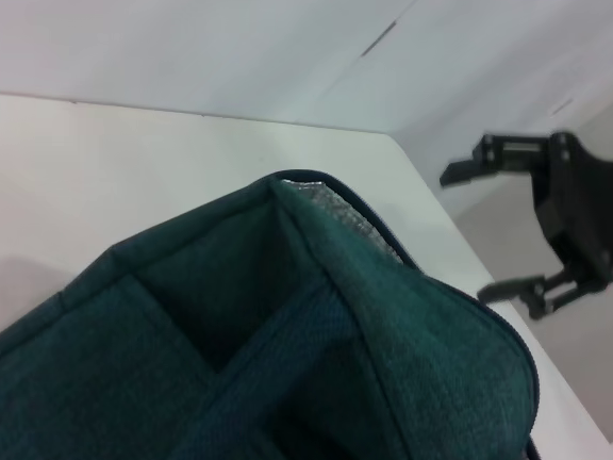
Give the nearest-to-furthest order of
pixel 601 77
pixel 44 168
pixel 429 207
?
pixel 44 168, pixel 429 207, pixel 601 77

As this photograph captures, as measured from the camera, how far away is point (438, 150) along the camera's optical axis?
969 millimetres

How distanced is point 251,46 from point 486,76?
1.333 ft

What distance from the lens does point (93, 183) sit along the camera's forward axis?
1.335 feet

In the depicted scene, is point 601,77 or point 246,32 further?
point 601,77

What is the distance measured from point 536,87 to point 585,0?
208mm

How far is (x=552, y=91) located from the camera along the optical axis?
0.992m

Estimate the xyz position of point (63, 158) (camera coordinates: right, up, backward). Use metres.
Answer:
(-0.151, 0.045, -0.402)

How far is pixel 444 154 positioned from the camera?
100.2 cm

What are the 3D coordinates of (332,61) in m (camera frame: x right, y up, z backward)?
(0.023, 0.148, -0.566)

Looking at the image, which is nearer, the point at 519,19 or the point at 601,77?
the point at 519,19

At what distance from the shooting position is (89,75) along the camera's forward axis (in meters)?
0.423

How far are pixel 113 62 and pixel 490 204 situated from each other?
1.071m

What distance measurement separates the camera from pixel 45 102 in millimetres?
420

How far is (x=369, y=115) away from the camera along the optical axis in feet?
2.358

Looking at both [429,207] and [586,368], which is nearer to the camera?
[429,207]

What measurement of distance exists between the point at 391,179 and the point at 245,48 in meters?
0.336

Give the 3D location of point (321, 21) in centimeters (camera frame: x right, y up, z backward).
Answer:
(1.2, 16.1, -50.0)

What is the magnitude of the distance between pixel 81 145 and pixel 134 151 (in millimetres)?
43

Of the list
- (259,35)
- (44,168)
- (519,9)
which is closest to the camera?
(44,168)

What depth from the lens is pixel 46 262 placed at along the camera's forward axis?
0.347m

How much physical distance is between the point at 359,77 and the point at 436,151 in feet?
1.251

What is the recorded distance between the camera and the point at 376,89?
665mm
